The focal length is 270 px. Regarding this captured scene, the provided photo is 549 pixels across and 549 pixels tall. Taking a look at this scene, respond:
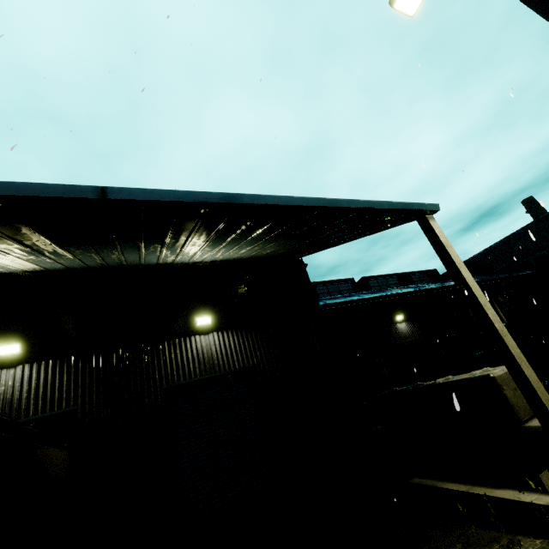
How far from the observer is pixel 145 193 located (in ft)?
12.3

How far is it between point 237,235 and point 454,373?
14.0 metres

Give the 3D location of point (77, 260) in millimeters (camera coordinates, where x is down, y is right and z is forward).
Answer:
(-350, -4866, 6785)

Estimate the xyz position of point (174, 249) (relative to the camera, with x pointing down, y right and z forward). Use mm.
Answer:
(-630, -2487, 6832)

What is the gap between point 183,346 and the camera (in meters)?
8.81

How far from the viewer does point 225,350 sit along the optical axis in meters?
9.23

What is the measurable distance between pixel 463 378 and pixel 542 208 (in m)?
80.5

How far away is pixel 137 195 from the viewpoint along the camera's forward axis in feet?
12.1

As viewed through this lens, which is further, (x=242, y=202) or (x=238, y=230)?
(x=238, y=230)

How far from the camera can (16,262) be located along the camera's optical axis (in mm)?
6176

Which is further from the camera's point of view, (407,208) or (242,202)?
(407,208)

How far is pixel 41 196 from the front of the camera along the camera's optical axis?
325 cm

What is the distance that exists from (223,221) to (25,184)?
264 centimetres

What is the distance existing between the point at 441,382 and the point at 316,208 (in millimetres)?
5479

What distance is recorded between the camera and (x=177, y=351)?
8695mm

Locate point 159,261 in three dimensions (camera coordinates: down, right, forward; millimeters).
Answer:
(-405, -3491, 8367)

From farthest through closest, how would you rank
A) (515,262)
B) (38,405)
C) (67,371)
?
1. (515,262)
2. (67,371)
3. (38,405)

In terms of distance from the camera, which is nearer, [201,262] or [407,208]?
[407,208]

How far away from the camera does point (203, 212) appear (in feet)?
14.0

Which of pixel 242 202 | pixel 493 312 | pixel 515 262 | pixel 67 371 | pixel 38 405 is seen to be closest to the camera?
pixel 242 202

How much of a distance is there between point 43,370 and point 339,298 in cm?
1282

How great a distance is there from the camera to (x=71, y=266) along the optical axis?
748cm

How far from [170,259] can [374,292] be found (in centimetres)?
1390
